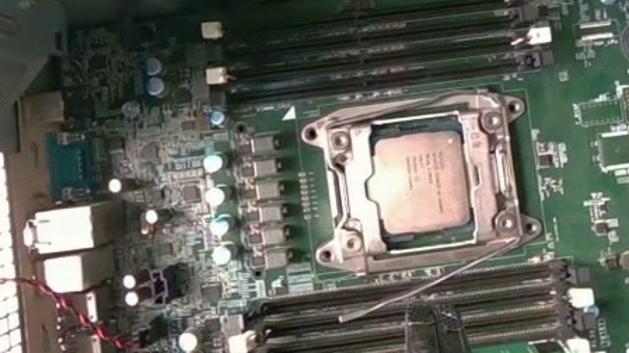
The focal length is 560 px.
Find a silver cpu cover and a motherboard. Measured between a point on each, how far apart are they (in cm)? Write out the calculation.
Silver cpu cover: at (420, 181), depth ≈ 24.7 cm
Motherboard: at (502, 142), depth ≈ 25.2 cm
Difference across the image ≈ 4.1 cm
Depth difference = 25.2 - 24.7 = 0.5 cm
Distance = √(difference across the image² + depth difference²) = √(4.1² + 0.5²) = 4.1 cm
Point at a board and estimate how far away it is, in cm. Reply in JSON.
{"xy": [611, 121], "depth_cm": 25.9}
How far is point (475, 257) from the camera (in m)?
0.252
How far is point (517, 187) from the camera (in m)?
0.256
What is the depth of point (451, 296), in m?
0.250
